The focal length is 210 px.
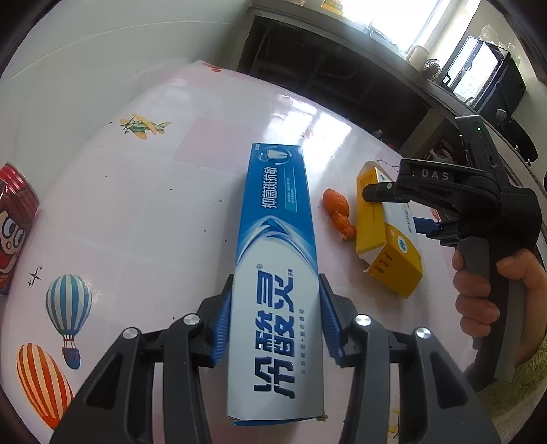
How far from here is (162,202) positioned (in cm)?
14.6

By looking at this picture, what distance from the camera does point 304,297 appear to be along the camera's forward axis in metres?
0.11

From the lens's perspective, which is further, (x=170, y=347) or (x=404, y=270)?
(x=404, y=270)

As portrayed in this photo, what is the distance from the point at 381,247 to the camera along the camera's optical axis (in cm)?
15.3

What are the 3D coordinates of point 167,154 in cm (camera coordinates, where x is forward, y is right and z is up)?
(17.3, -10.2, 7.2)

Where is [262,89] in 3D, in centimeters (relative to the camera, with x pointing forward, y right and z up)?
(34.5, -2.2, 27.7)

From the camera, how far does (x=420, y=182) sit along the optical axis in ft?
0.47

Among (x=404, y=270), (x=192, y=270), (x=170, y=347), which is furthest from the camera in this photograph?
(x=404, y=270)

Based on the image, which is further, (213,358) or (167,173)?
(167,173)

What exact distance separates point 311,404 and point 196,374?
5.4 centimetres

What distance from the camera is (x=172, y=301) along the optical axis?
0.368 ft

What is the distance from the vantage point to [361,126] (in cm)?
97.2

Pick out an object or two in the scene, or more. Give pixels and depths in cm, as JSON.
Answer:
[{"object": "blue toothpaste box", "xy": [277, 273], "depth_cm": 11.4}]

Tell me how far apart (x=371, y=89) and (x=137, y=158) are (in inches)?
52.10

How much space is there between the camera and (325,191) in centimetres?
20.4

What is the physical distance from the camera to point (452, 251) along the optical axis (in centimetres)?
27.1

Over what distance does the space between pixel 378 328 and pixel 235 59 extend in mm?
1093

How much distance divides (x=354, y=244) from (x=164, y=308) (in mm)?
169
